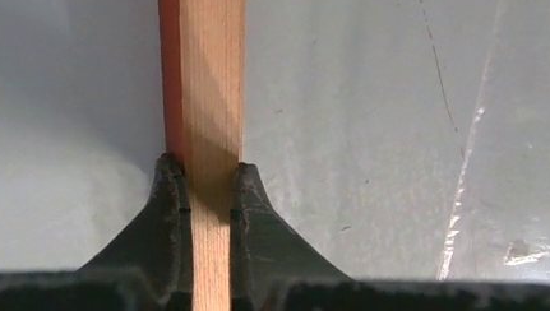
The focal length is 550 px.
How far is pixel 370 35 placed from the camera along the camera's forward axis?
6.31 inches

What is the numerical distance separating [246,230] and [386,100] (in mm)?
93

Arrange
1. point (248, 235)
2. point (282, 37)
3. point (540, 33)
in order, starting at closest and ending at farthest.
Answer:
point (248, 235) < point (282, 37) < point (540, 33)

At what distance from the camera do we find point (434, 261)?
0.763 feet

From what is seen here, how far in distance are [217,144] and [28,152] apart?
4.6cm

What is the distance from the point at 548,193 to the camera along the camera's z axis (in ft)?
0.803

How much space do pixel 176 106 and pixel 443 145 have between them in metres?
0.109

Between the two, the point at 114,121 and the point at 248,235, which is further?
the point at 114,121

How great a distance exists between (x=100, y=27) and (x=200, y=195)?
0.046 metres

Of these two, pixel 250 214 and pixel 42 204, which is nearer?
pixel 250 214

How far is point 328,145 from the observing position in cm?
17.4

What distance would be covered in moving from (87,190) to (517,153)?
163 mm

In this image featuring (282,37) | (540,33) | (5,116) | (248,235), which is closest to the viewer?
(248,235)

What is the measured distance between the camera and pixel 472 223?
0.231m

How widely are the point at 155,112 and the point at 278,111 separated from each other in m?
0.037

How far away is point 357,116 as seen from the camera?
0.174 meters

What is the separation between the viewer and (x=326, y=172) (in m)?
0.180

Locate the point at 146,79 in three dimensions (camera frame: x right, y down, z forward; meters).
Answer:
(-0.033, -0.019, 0.135)

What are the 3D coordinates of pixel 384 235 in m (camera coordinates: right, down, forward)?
(0.040, 0.029, 0.209)

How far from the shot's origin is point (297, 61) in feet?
0.503

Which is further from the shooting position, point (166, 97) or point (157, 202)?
point (166, 97)

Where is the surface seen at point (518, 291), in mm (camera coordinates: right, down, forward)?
(15, 8, 36)

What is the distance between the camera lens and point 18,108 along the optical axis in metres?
0.123
